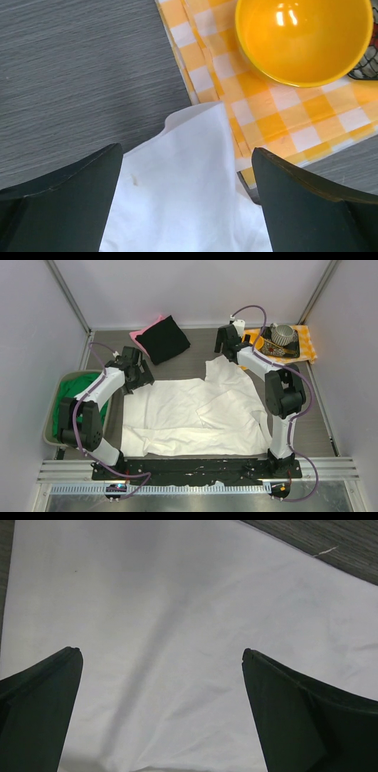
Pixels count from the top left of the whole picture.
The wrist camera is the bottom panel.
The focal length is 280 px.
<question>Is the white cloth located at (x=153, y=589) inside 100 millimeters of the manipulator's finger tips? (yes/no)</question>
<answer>yes</answer>
